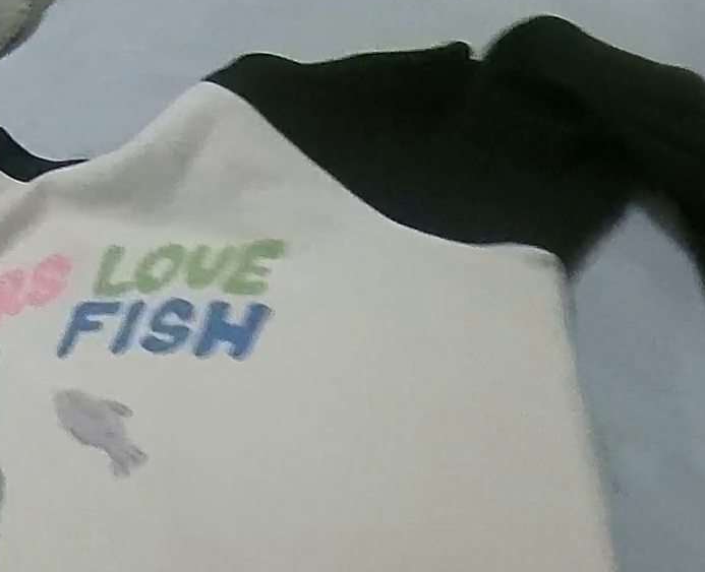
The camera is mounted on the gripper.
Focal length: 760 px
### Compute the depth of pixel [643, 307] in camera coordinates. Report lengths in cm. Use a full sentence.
Measured from the camera, pixel [643, 307] is 23.0 centimeters away.

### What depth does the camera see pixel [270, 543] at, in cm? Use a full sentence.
Pixel [270, 543] has a depth from the camera of 19.0 centimeters.

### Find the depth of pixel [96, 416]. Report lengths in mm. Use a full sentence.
The distance between the lens and pixel [96, 416] is 236 millimeters.

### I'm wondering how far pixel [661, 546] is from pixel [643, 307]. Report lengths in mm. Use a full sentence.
Between pixel [643, 307] and pixel [661, 546], the distance is 82 millimeters.

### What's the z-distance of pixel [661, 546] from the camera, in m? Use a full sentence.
Measured from the camera, pixel [661, 546] is 0.174 meters away.

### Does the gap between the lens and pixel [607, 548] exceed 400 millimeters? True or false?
False.

